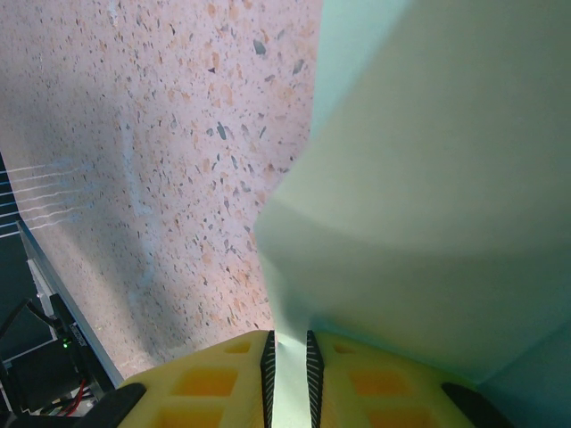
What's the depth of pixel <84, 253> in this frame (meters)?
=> 0.277 m.
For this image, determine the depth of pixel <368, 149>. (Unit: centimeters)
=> Estimated at 6.6 cm.
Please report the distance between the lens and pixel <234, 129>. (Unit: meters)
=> I'd estimate 0.093 m.
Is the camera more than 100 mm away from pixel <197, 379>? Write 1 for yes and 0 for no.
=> 0
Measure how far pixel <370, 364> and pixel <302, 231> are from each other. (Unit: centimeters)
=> Somewhere around 3.3 cm.
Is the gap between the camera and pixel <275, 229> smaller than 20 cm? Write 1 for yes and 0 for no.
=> 1
